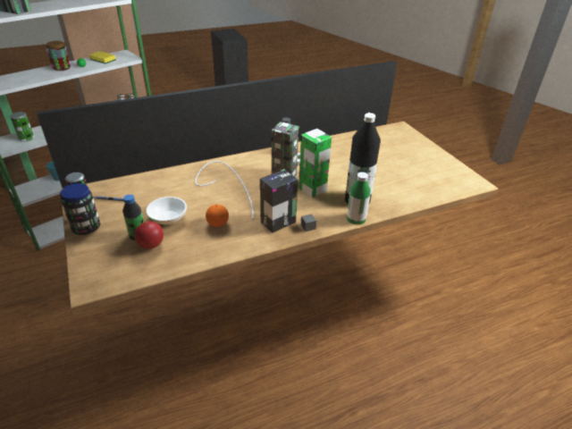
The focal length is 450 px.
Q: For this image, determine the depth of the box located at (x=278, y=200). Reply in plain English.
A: Somewhere near 4.3 ft.
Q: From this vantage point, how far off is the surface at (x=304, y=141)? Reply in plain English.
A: Estimated at 4.8 ft.
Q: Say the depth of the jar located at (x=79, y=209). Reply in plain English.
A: It's 4.3 ft away.
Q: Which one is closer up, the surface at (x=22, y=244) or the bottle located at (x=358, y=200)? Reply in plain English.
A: Pretty sure it's the bottle located at (x=358, y=200).
